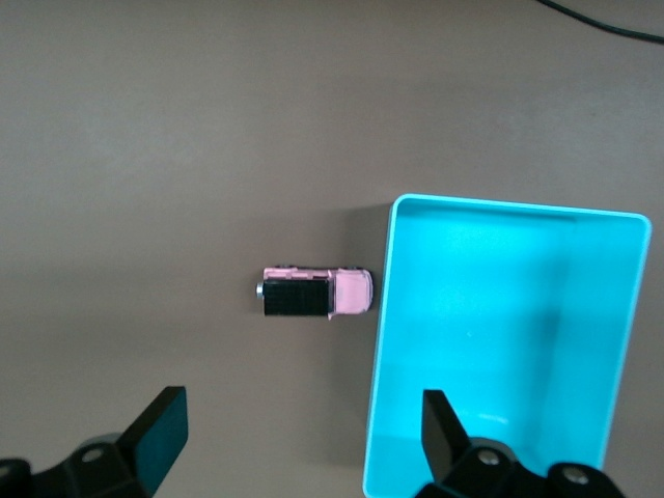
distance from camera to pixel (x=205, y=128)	18.2 in
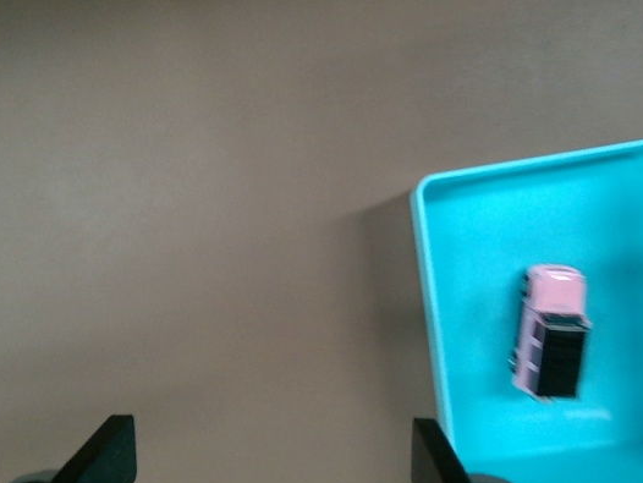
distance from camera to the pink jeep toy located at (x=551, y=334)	17.1 in
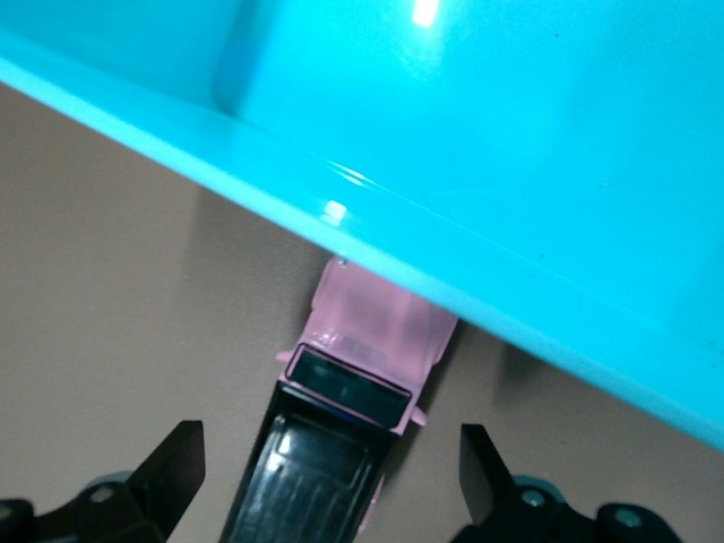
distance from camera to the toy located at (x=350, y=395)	5.8 in
